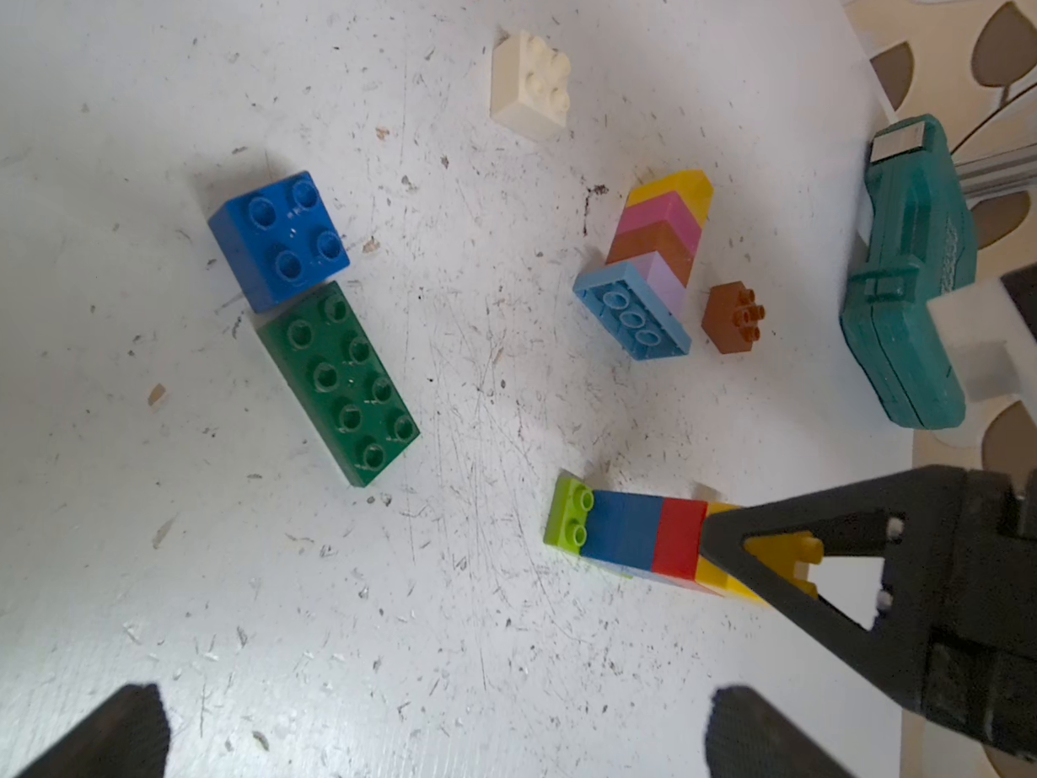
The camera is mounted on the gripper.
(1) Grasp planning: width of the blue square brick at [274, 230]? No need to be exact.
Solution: 35 mm
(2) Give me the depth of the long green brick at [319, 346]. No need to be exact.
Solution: 193 mm
